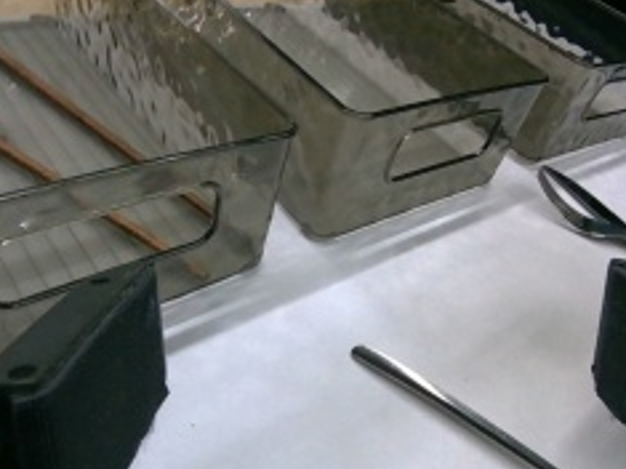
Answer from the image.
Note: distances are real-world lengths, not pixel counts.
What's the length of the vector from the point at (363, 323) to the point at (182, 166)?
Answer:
Approximately 11.2 centimetres
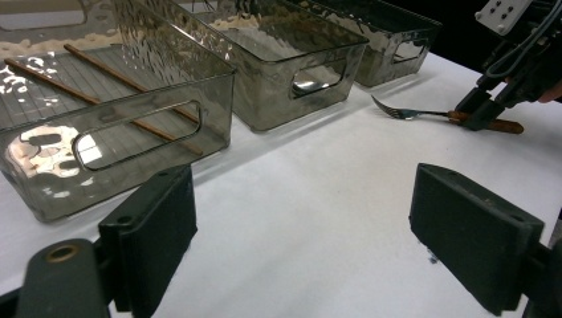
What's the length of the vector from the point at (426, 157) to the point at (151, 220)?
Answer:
Approximately 29.9 centimetres
